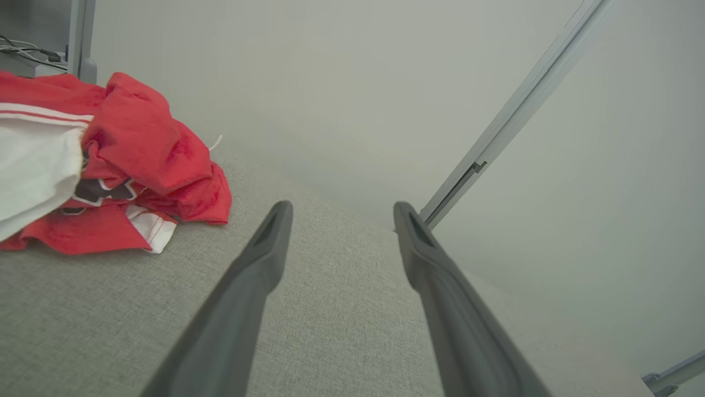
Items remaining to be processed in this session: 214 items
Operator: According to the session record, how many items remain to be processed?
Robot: 214 items
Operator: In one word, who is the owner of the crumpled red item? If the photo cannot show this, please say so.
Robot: Unknown
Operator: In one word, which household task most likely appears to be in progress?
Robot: Laundry
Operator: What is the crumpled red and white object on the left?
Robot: A piece of clothing
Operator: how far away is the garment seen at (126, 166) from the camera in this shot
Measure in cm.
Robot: 18.5
